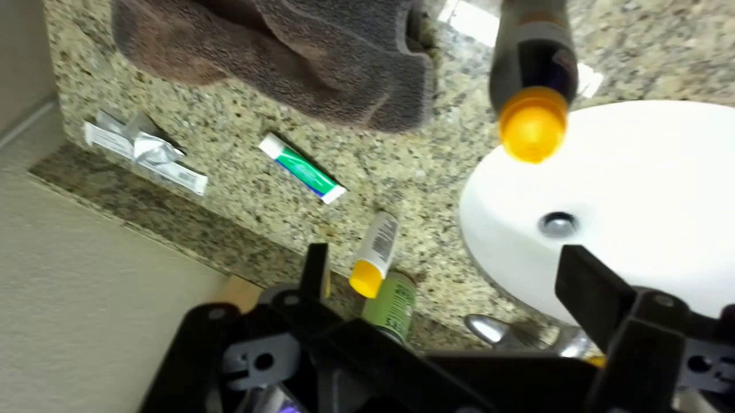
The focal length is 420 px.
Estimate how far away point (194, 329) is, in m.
0.101
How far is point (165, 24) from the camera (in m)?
0.392
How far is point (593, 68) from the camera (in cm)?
36.6
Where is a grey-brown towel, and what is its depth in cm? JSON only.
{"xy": [320, 52], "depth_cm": 38.8}
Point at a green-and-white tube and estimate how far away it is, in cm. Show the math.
Location: (274, 147)
Edges: (263, 140), (337, 197)
Apparent size = √((337 − 263)² + (197 − 140)²) = 93 px
Real size ≈ 11.5 cm
Distance = focal length × real size ÷ apparent size = 420 × 11.5 ÷ 93 = 51.9 cm
